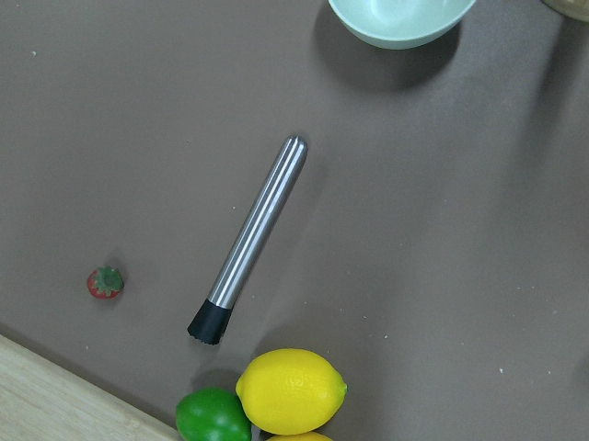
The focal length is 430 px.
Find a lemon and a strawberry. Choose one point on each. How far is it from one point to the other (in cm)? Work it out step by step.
Lemon: pixel (289, 390), depth ≈ 33.4 cm
Strawberry: pixel (105, 280), depth ≈ 41.1 cm
Offset in the image plane ≈ 19.4 cm
Depth offset = 41.1 - 33.4 = 7.7 cm
Straight-line distance = √(offset in the image plane² + depth offset²) = √(19.4² + 7.7²) = 20.9 cm
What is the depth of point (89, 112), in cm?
45.8
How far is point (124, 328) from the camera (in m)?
0.43
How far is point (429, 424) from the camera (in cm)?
36.3
